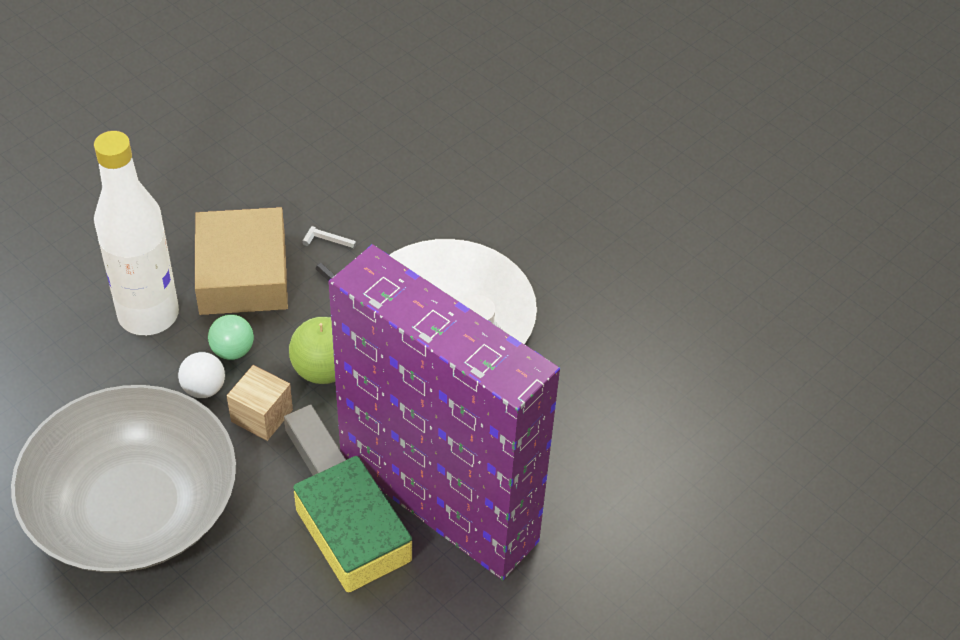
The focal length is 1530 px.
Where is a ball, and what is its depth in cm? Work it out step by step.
Position in the image: (230, 337)
Edge pixels: (215, 321), (246, 352)
Apparent size = √((246 - 215)² + (352 - 321)²) = 44 px
Real size ≈ 4.1 cm
Depth = focal length × real size / apparent size = 1530 × 4.1 / 44 = 142.6 cm
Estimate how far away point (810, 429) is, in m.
1.446
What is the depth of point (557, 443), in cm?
142.7
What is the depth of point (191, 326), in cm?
150.0
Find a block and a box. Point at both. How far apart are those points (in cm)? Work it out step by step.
Block: pixel (260, 402), depth ≈ 139.5 cm
Box: pixel (240, 261), depth ≈ 150.0 cm
Gap across the image ≈ 13.7 cm
Depth gap = 150.0 - 139.5 = 10.5 cm
Straight-line distance = √(gap across the image² + depth gap²) = √(13.7² + 10.5²) = 17.3 cm
